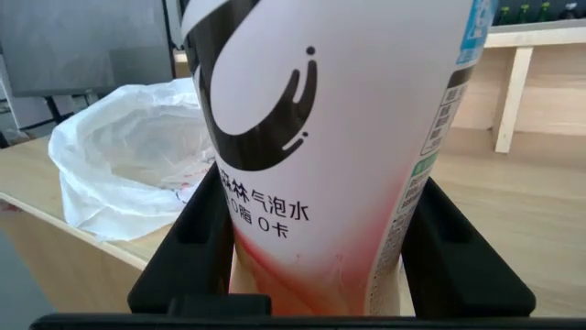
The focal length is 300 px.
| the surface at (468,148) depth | 19in |
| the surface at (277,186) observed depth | 3in |
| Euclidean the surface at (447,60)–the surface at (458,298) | 2in |
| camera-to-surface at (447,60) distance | 2in |
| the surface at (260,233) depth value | 3in |
